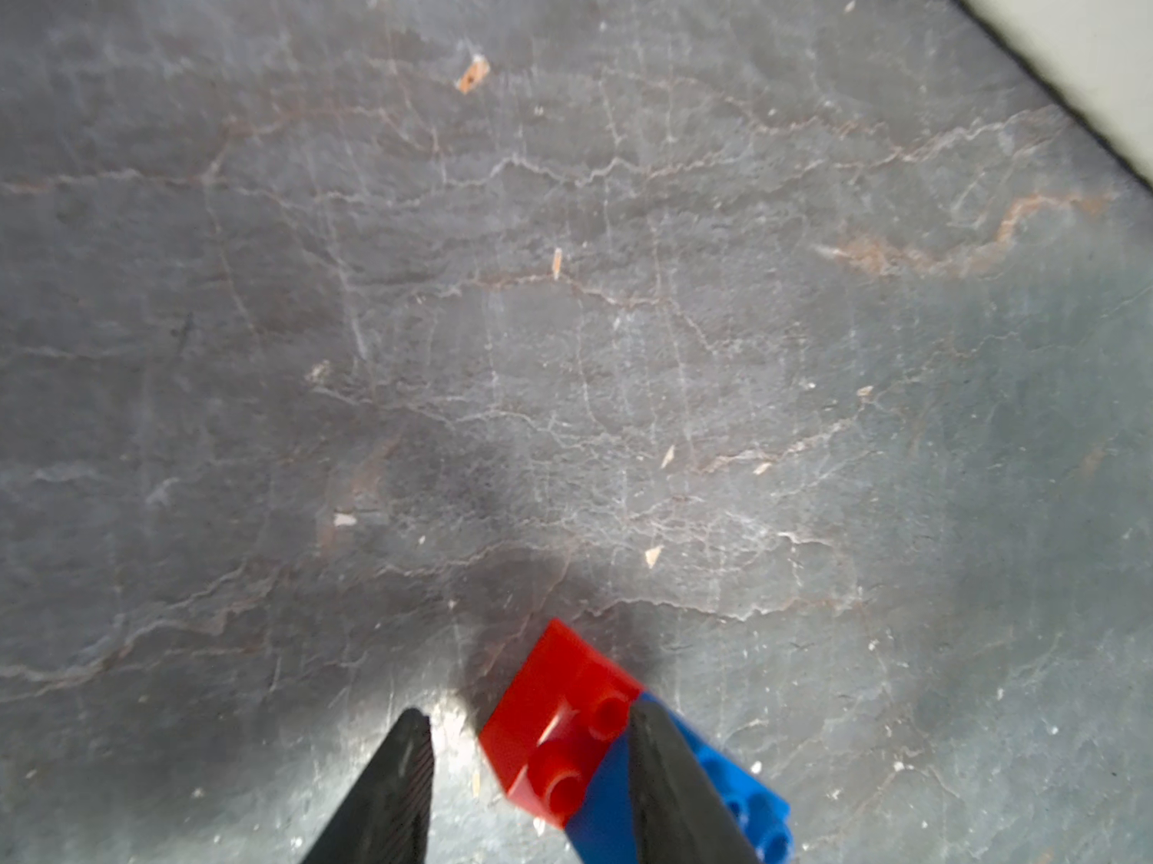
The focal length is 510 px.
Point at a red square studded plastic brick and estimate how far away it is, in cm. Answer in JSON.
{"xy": [558, 718], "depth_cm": 10.6}
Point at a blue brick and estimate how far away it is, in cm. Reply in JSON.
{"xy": [600, 830], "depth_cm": 10.0}
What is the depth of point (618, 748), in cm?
10.4
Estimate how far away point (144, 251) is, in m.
0.088
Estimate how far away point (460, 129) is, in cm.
10.7
